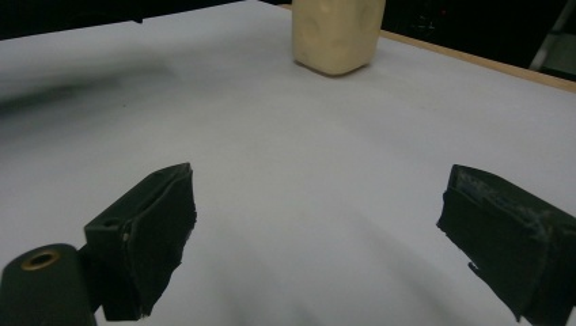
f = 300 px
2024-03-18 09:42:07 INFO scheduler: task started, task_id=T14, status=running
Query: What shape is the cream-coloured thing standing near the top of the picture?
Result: It looks like a boxy upright form with rounded corners and shallow dimples on its sides.
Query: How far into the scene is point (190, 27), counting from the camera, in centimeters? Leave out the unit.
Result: 48.1
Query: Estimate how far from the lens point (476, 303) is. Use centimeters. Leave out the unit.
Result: 14.6
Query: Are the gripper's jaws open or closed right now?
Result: They're open.
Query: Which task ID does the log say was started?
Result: The log says the task that started has the ID T14.
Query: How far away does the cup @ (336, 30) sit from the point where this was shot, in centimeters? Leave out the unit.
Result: 30.4
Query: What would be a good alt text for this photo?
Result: Two dark gripper fingers over a white surface, with a cream-coloured object standing near the far edge.
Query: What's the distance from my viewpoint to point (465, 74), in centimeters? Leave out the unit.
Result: 35.7
